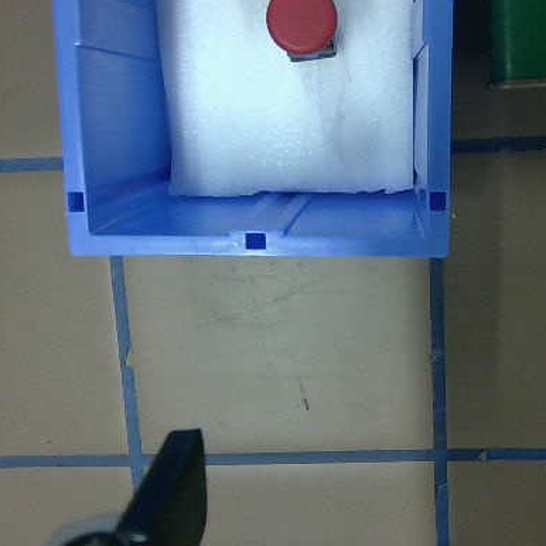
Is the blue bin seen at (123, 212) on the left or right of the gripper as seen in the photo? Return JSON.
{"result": "left"}

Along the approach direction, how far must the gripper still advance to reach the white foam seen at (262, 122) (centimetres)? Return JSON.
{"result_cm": 29}

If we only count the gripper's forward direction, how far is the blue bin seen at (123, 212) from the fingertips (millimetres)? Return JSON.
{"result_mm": 230}

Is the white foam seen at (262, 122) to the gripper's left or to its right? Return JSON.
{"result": "left"}

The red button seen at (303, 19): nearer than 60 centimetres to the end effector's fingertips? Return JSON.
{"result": true}

